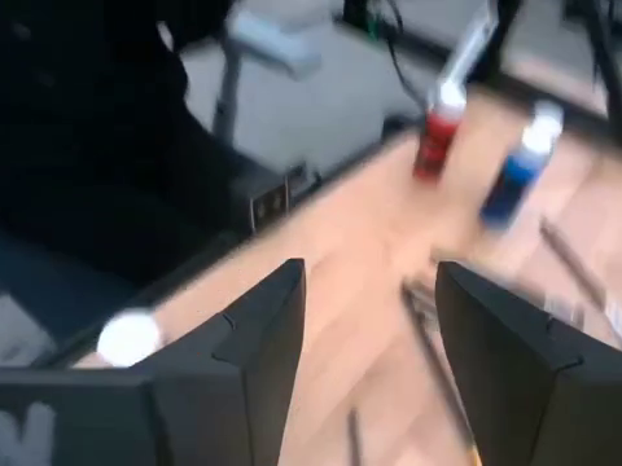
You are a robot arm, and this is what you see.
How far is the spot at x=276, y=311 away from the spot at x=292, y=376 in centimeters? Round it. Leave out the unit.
2
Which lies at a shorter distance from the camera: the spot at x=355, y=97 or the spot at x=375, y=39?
spot at x=375, y=39
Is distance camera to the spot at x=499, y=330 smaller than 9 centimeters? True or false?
True
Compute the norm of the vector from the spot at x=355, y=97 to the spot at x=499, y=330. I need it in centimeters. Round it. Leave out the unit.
206
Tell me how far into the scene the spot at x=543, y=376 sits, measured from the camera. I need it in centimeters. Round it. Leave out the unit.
6
